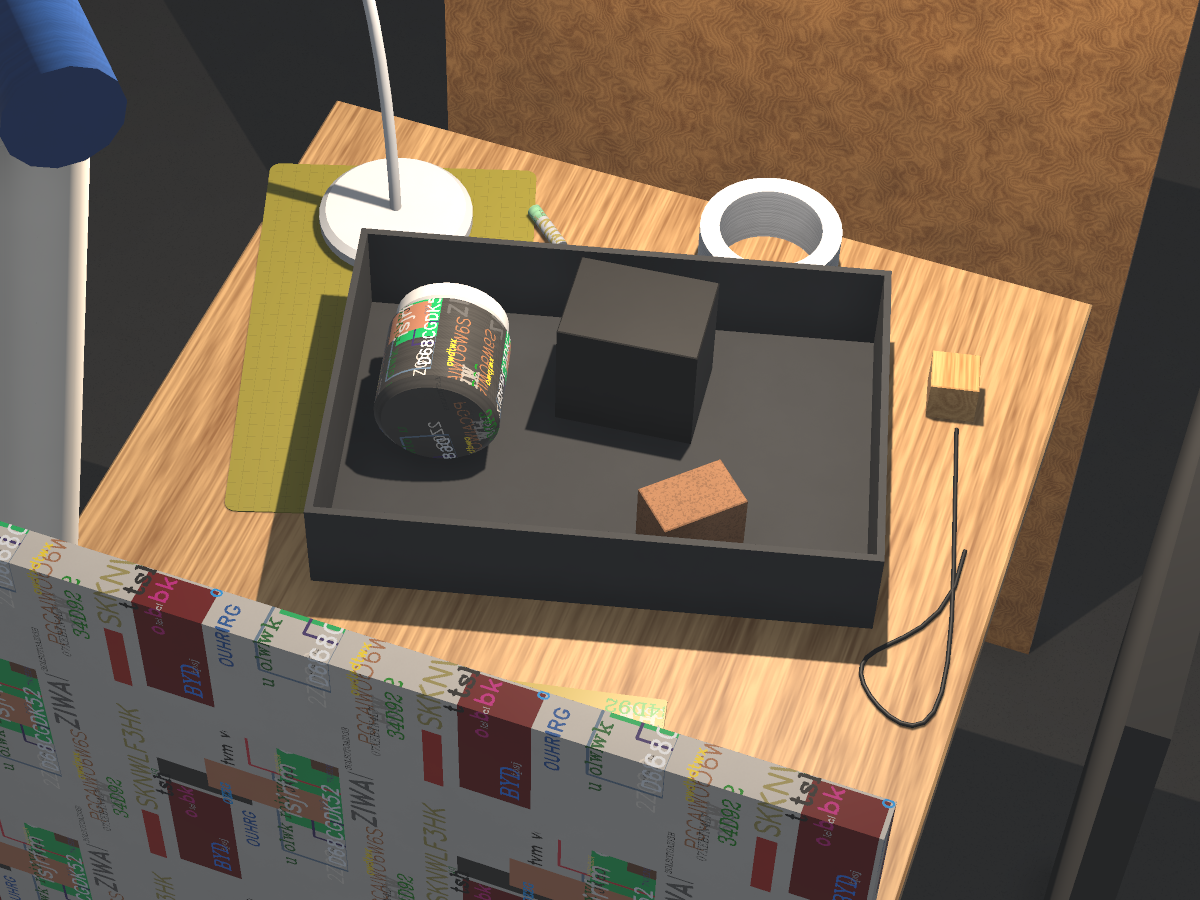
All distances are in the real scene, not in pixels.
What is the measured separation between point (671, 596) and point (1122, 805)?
62.6 cm

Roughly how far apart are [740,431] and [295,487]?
1.037 feet

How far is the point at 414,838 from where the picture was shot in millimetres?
1257

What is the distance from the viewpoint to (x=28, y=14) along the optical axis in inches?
50.12

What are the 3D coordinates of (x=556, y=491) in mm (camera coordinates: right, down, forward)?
(-30, 29, 1831)

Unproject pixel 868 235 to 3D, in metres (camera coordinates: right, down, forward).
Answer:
(0.239, -0.191, 2.346)

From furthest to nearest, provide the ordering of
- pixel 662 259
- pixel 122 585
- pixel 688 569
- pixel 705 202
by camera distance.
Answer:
1. pixel 705 202
2. pixel 662 259
3. pixel 688 569
4. pixel 122 585

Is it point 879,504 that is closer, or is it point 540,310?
point 879,504

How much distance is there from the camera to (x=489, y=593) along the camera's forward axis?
1774 mm

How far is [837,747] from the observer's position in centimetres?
170.7

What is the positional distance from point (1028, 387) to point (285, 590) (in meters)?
0.556

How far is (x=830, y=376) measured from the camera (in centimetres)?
190.4

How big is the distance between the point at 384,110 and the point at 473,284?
14.1 centimetres

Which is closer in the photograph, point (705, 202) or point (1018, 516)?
point (1018, 516)

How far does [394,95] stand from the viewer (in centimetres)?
322.1

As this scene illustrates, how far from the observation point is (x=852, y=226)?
234.5cm

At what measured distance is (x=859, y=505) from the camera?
183.0 cm

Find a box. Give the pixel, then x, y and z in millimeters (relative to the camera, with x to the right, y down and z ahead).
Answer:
(694, 506), at (63, 38, 1763)
